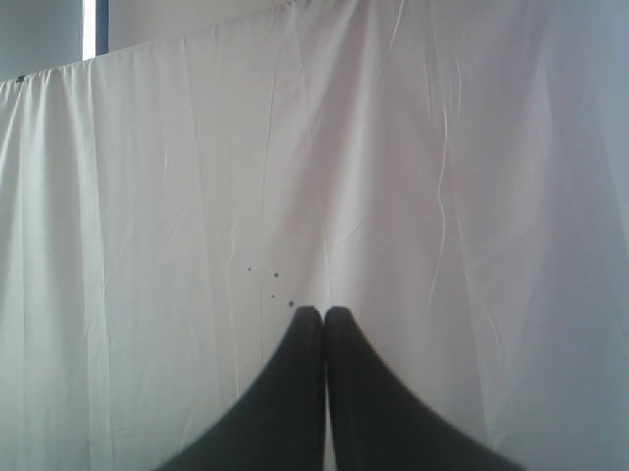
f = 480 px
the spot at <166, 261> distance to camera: 41.3 inches
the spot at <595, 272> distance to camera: 29.0 inches
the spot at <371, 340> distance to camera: 33.8 inches
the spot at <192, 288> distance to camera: 40.1 inches
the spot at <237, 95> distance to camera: 39.8 inches
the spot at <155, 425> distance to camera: 40.5 inches
